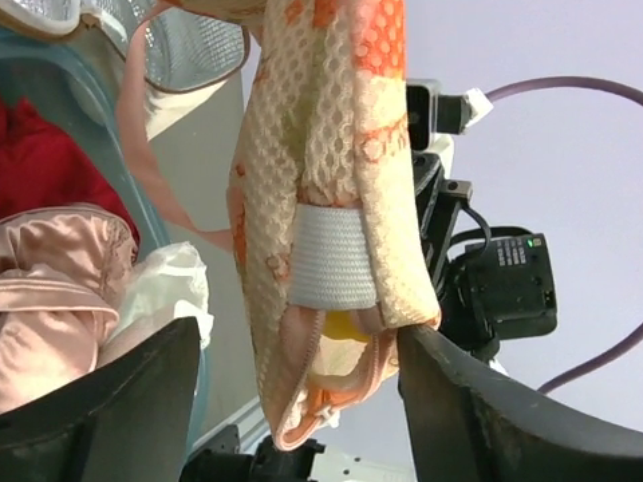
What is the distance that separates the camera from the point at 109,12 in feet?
1.325

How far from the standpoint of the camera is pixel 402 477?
55.2 centimetres

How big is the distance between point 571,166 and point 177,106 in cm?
50.7

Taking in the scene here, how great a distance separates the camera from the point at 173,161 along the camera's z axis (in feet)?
2.061

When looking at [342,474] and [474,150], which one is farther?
[474,150]

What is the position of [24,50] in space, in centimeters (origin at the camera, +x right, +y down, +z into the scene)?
(-19.0, -12.2, 32.7)

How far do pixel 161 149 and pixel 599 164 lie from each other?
0.538 meters

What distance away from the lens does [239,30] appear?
1.575 feet

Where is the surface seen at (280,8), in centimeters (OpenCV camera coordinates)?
(-1.1, -6.1, 13.9)

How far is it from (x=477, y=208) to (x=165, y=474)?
0.692 metres

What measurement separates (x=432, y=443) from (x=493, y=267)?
262mm

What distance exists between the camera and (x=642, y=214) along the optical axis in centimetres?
65.0

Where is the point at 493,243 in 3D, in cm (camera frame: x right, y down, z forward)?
(11.6, 0.2, 36.0)

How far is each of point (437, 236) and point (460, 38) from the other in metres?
0.559

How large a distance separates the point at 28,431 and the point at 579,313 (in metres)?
0.718

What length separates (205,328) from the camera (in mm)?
444

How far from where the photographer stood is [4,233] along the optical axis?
0.277 m

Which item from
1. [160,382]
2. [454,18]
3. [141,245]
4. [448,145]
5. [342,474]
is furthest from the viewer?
[454,18]

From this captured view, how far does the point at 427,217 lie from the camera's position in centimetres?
30.5

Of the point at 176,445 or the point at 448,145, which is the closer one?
the point at 176,445

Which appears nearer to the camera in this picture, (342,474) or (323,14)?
(323,14)

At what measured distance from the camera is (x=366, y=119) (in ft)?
0.404

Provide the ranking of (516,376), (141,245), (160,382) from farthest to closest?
(516,376), (141,245), (160,382)
